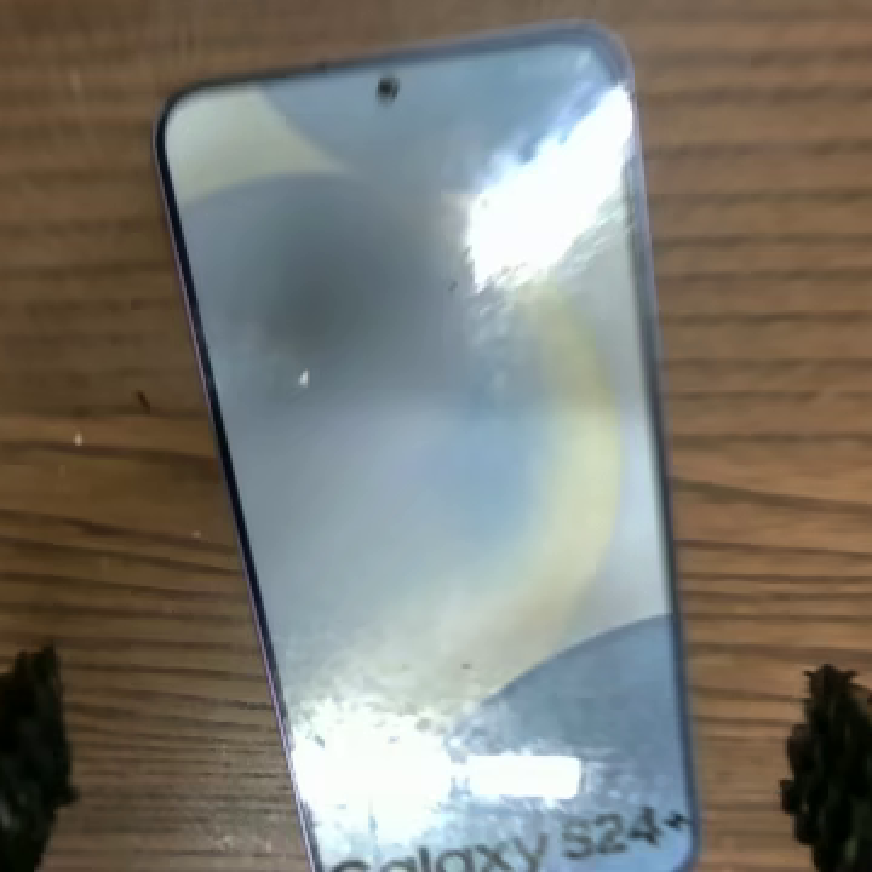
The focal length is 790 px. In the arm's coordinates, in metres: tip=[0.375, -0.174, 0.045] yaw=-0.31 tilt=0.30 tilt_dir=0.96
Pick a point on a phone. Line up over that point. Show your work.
Phone: pixel (442, 461)
Spot straight below the gripper: (413, 585)
Offset right in the image ≈ 0.005 m
Offset up in the image ≈ 0.023 m
Image right, in the arm's axes = (cos(yaw), sin(yaw)) = (cos(-0.31), sin(-0.31)) = (0.952, -0.305)
Image up, in the arm's axes = (-sin(yaw), cos(yaw)) = (0.305, 0.952)
Move = offset right · image right + offset up · image up = 0.005 · (0.952, -0.305) + 0.023 · (0.305, 0.952) = (0.012, 0.020) m
New position = tip + move = (0.375, -0.174) + (0.012, 0.020) = (0.387, -0.154) m
Length of the move = √(0.012² + 0.020²) = 0.023 m
Lined up to begin with (within 0.02 m)? 0.023 ≥ 0.02, so no
